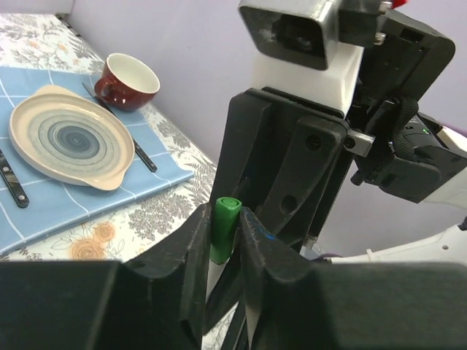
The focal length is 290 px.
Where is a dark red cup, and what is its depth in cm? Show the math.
Position in the image: (136, 90)
Edges: (102, 72), (154, 95)
Apparent size = √((154 - 102)² + (95 - 72)²) = 57 px
True size ≈ 10.3 cm
Distance = focal length × true size / apparent size = 290 × 10.3 / 57 = 52.4 cm
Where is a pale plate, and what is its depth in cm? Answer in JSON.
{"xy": [62, 133], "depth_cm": 46.1}
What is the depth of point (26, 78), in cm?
48.6
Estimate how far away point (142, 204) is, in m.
0.493
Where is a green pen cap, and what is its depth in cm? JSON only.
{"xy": [228, 208], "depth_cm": 13.4}
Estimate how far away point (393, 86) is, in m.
0.191
